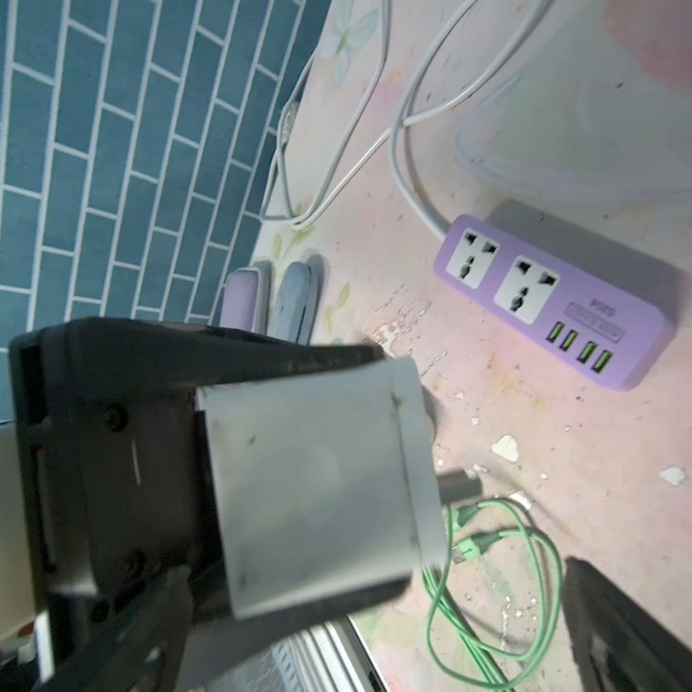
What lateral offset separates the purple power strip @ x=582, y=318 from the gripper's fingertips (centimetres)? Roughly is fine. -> right: 13 cm
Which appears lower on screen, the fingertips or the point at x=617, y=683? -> the point at x=617, y=683
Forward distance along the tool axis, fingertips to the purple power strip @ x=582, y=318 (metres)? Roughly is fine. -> 0.16 m
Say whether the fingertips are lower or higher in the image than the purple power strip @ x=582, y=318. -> lower
